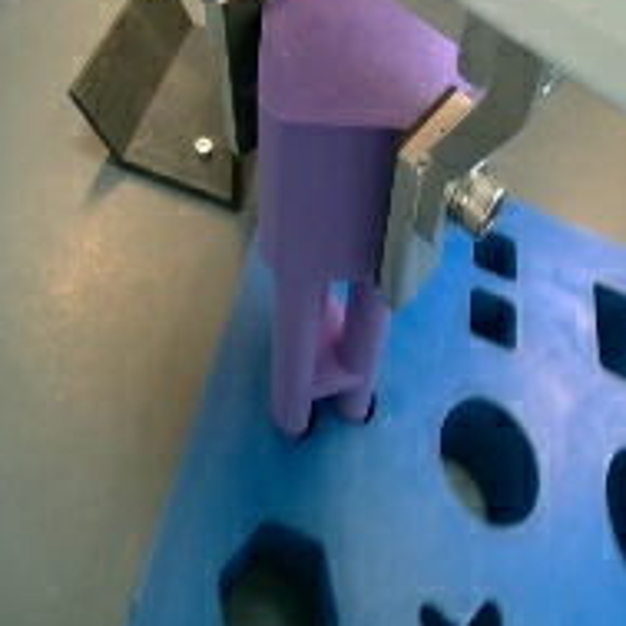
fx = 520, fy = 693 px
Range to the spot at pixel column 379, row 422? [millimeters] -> Depth: 215 millimeters.
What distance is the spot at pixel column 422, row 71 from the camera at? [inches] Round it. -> Looks like 5 inches.
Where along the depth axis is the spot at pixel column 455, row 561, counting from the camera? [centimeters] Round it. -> Its depth is about 19 centimeters.
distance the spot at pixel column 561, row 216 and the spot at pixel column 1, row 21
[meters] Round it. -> It comes to 0.41 meters.
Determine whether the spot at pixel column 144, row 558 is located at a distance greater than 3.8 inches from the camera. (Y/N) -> Y
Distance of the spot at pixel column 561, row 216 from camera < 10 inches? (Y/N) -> N
